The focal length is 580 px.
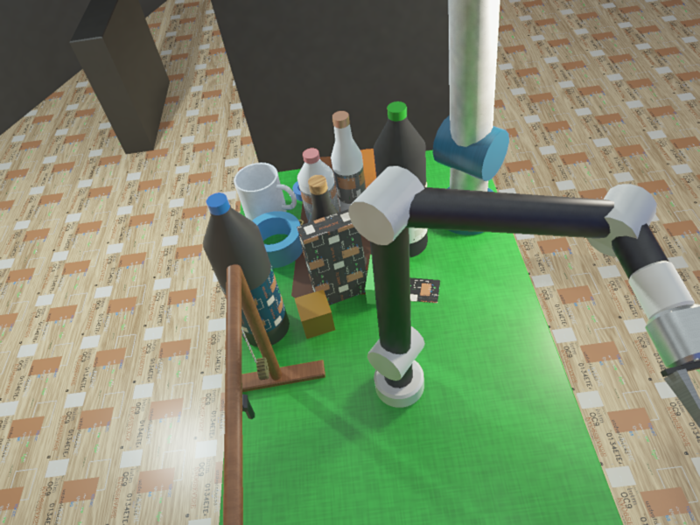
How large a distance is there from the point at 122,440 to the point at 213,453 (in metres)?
0.298

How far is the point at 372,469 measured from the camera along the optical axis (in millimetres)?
857

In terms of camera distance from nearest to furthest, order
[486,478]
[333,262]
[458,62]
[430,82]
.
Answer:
[486,478] → [458,62] → [333,262] → [430,82]

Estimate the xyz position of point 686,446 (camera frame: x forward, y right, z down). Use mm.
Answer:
(1572, 910, 498)

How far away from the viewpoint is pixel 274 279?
37.51 inches

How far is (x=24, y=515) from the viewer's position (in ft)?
5.436

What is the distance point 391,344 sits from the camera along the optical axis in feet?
2.653

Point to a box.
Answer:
(334, 256)

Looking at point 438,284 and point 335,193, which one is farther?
point 335,193

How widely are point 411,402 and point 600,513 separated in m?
0.297

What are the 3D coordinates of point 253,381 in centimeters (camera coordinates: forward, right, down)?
(96.6, -16.1, 19.7)

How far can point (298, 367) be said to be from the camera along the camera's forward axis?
38.34 inches

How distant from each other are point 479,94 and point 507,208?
360 millimetres

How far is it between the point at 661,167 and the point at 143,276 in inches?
81.60

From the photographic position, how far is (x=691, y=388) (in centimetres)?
57.6

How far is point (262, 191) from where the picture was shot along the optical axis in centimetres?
116.0

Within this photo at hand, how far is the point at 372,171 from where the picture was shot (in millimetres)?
1298

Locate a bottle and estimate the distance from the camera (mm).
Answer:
(248, 252), 857 mm

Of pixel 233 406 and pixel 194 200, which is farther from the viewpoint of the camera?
pixel 194 200
